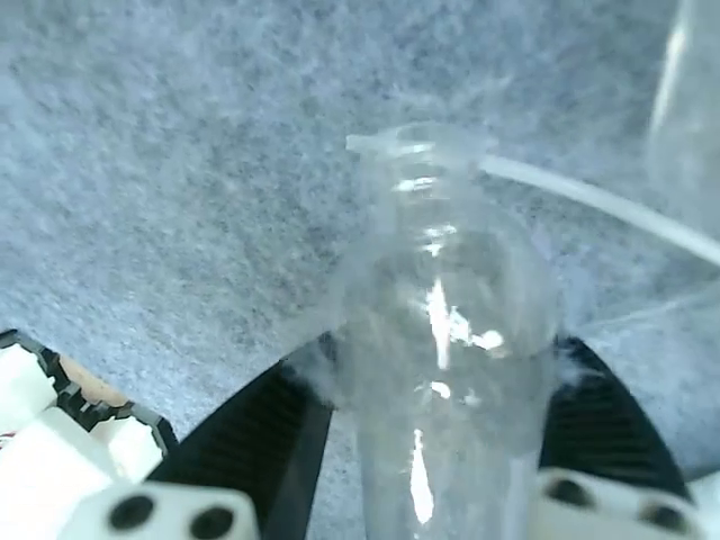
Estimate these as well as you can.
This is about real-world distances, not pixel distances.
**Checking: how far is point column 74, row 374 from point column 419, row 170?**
7.3 inches.

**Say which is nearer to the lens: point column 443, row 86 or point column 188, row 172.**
Point column 443, row 86.

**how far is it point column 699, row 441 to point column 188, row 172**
5.4 inches.

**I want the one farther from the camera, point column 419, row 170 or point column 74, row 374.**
Point column 74, row 374.

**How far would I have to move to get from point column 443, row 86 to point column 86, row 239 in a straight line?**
4.9 inches.

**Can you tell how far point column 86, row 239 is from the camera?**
6.3 inches.

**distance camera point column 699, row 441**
4.6 inches.

